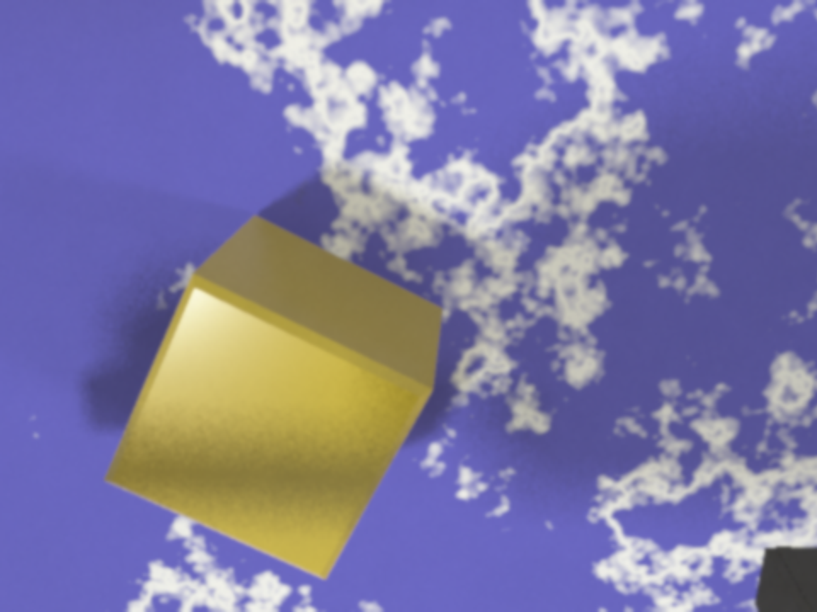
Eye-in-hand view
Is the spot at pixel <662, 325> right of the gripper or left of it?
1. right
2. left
1

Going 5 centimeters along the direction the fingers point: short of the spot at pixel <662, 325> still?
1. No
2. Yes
1

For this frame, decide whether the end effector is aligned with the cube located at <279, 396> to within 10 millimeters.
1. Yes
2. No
2

